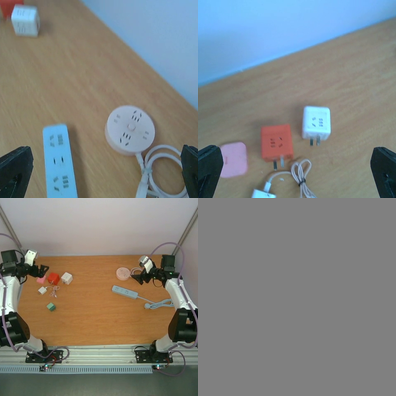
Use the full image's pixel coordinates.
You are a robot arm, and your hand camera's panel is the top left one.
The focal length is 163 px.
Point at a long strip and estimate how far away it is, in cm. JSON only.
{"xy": [59, 161], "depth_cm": 27.3}
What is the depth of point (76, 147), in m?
0.316
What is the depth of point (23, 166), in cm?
8.5
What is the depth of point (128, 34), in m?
0.500
